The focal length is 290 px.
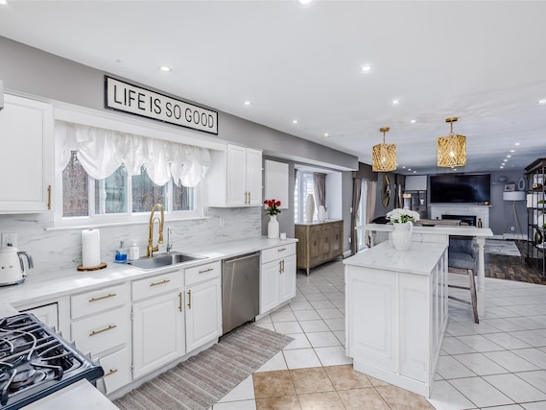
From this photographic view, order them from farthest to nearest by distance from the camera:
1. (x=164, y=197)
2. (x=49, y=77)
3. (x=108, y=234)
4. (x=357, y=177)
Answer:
(x=357, y=177), (x=164, y=197), (x=108, y=234), (x=49, y=77)

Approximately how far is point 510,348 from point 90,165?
4270mm

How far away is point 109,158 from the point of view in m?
2.55

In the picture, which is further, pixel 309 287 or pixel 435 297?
pixel 309 287

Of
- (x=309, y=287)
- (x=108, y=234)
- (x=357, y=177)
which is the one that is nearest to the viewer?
(x=108, y=234)

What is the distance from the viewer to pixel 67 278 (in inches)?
79.7

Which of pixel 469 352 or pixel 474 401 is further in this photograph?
pixel 469 352

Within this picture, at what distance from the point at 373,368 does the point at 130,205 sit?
8.76ft

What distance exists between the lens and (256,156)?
3888 mm

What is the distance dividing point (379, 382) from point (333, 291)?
2.22m

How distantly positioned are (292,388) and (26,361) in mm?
1847

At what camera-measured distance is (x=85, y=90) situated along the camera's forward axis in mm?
2221

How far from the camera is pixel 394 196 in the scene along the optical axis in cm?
1082

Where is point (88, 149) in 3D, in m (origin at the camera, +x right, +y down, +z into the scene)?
(-1.55, -0.47, 2.40)

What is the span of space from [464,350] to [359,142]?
3.60 meters

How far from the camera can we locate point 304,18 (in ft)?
5.53

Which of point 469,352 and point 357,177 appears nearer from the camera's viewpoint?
point 469,352

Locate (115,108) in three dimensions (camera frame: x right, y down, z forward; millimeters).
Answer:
(-1323, -806, 2395)

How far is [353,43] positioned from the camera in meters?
1.94

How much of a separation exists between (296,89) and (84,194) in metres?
2.16

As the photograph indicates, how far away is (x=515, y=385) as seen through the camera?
2.24m

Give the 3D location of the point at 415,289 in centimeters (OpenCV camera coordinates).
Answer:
(108, 64, 217)

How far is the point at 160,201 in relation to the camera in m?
3.20
